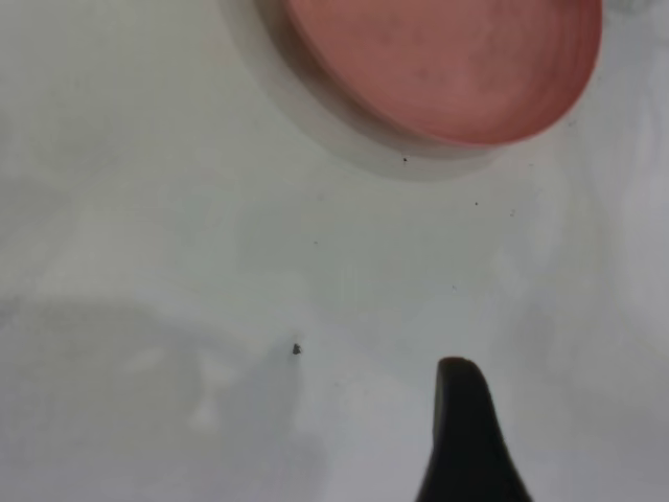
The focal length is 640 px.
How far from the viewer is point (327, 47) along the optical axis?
30.5cm

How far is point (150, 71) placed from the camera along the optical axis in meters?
0.275

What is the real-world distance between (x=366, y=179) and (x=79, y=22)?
14.2cm

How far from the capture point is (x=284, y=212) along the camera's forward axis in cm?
29.5

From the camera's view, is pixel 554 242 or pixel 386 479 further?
pixel 554 242

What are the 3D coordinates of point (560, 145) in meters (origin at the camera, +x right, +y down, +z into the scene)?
(0.130, -0.067, 0.381)

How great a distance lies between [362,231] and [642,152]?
0.712 ft

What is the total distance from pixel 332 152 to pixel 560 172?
0.491 feet

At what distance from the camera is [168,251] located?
0.269 metres

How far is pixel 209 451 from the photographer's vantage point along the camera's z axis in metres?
0.266

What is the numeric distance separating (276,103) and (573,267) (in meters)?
0.197

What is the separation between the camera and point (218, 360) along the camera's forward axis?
273 millimetres

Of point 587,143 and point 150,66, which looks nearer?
point 150,66

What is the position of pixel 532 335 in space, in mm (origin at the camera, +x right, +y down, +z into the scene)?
(105, 42, 352)

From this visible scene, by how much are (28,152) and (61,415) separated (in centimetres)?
10.2

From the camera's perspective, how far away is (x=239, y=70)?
0.294 m

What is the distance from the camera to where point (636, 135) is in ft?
1.357

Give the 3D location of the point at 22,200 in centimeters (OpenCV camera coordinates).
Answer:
(-12.2, -2.2, 24.7)

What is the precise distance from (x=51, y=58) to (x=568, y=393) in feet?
0.998

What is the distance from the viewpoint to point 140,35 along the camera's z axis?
275 mm

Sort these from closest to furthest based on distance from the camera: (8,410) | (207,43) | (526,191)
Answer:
(8,410) < (207,43) < (526,191)

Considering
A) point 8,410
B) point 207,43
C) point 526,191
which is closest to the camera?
point 8,410

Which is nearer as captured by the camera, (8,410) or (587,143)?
(8,410)
